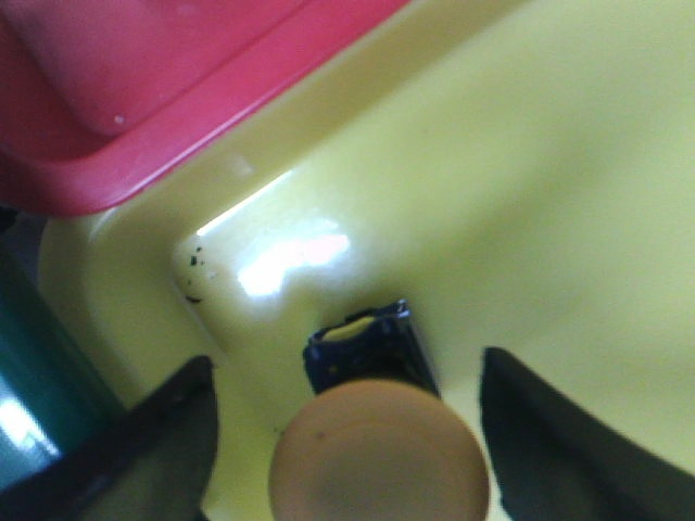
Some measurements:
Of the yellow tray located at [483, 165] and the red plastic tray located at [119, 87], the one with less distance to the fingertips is the yellow tray.
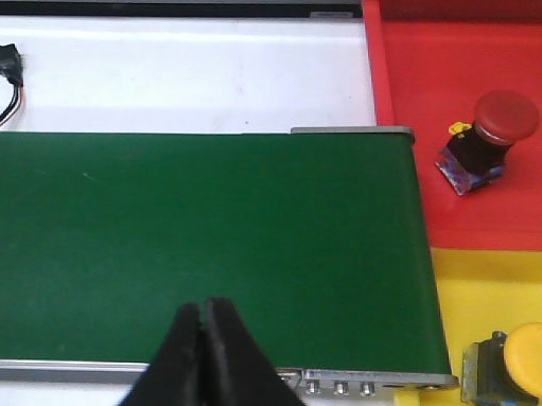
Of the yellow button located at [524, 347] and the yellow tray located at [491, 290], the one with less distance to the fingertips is the yellow button.
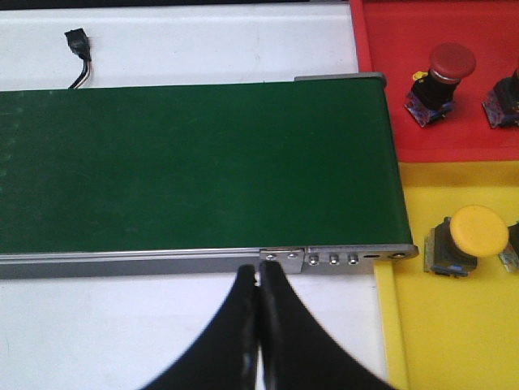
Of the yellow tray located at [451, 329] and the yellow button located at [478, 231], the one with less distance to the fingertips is the yellow button.
